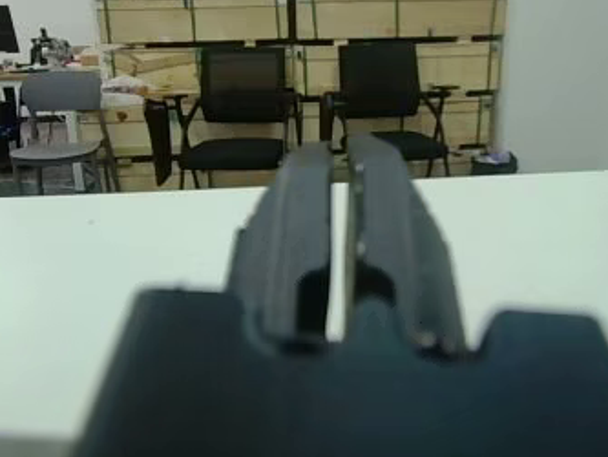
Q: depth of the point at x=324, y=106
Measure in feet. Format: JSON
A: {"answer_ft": 9.3}
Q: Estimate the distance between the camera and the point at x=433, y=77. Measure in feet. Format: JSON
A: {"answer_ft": 9.8}
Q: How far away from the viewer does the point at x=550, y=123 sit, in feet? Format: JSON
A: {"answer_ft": 9.0}
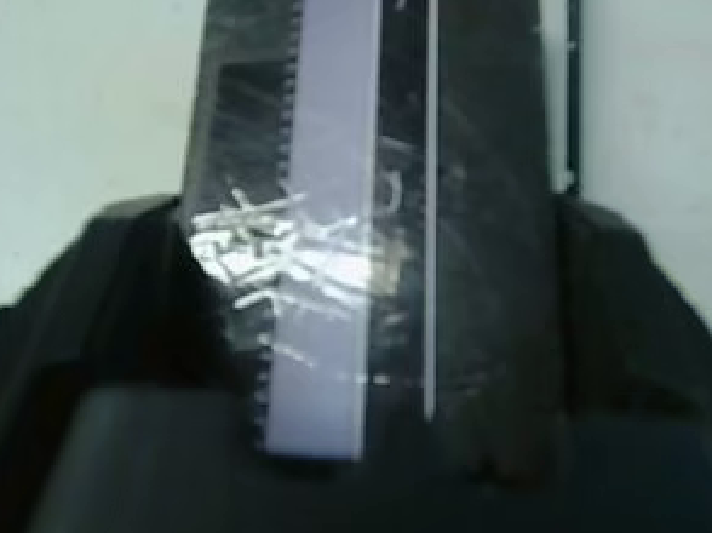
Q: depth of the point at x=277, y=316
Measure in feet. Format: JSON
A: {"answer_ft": 0.3}
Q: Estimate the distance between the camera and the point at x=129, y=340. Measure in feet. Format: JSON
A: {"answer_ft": 0.3}
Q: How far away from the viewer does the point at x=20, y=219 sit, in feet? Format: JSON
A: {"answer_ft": 0.5}
